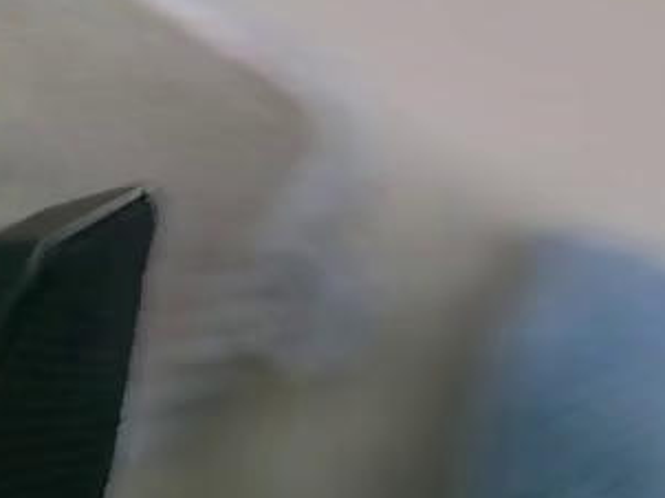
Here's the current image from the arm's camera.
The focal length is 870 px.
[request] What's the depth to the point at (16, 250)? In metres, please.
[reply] Around 0.076 m.
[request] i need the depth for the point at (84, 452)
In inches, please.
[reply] Around 3.2 in.
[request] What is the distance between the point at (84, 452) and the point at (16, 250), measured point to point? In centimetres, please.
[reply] Around 2.0 cm.
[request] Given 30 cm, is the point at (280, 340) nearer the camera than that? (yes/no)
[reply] Yes.
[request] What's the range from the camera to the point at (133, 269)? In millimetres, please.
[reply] Around 95 mm.
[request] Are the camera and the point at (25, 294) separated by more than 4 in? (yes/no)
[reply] No.
